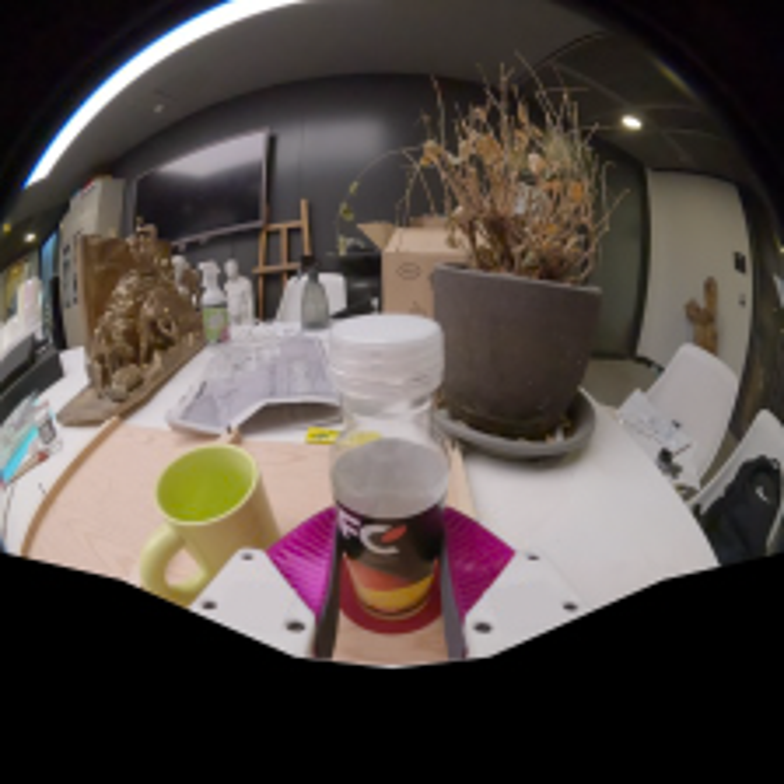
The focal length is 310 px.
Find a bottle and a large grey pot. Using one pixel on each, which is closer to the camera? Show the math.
Bottle: pixel (390, 463), depth: about 9.5 cm
Large grey pot: pixel (519, 348), depth: about 29.1 cm
Comparison: 9.5 < 29.1
Answer: bottle
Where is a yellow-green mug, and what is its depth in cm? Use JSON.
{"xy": [215, 502], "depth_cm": 20.4}
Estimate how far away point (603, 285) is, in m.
2.525
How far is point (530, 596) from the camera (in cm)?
6.9
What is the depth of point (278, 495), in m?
0.279
